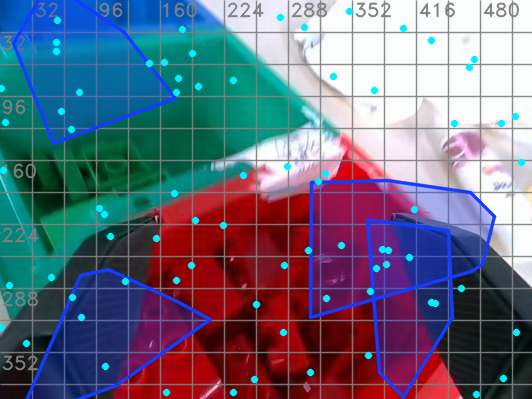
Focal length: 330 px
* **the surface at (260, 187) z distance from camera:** 5.9 inches
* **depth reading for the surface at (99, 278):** 2.5 inches
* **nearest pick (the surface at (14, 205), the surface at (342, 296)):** The surface at (14, 205)
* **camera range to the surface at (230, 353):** 5.6 inches
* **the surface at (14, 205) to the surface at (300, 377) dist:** 5.7 inches
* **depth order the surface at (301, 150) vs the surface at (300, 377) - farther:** The surface at (301, 150)
